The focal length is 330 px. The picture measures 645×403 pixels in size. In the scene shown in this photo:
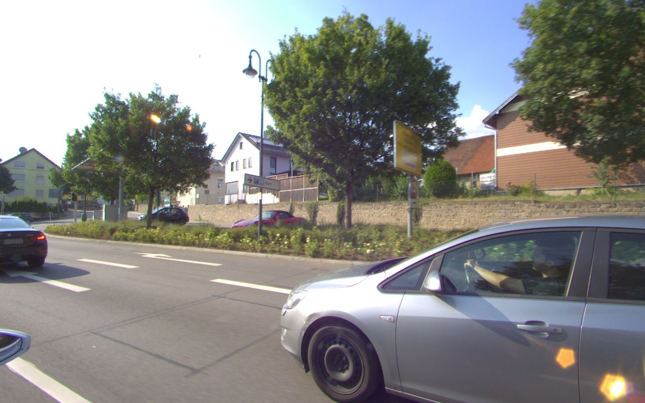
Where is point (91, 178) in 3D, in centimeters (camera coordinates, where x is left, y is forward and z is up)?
(1747, 2506, 163)

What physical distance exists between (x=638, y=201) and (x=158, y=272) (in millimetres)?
17570

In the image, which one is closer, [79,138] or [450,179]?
[450,179]

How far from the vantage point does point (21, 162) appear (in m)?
64.6

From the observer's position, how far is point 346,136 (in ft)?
39.3

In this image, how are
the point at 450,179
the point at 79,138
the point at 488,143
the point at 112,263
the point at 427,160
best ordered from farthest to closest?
the point at 488,143 > the point at 79,138 > the point at 450,179 > the point at 427,160 > the point at 112,263

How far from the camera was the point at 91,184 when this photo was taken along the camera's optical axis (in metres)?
25.4

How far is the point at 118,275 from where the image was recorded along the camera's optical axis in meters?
7.74

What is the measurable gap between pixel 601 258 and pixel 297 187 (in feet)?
104

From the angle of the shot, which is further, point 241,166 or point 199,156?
point 241,166

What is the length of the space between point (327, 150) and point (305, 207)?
1823 centimetres

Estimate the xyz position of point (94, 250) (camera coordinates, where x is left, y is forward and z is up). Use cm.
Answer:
(866, 1251, -180)

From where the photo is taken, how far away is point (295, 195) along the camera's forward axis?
111ft

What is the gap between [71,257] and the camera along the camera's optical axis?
10675 mm

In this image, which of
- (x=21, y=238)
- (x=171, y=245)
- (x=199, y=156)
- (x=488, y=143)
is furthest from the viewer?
(x=488, y=143)

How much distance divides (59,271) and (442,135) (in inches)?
467

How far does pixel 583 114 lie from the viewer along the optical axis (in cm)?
916

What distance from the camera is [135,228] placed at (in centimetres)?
1717

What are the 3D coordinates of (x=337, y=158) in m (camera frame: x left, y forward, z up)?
(-0.53, 11.43, 1.43)

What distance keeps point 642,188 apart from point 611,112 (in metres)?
11.2

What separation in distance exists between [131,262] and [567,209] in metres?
17.5

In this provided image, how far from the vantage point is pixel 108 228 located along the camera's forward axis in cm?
1795

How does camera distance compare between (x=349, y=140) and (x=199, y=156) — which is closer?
(x=349, y=140)
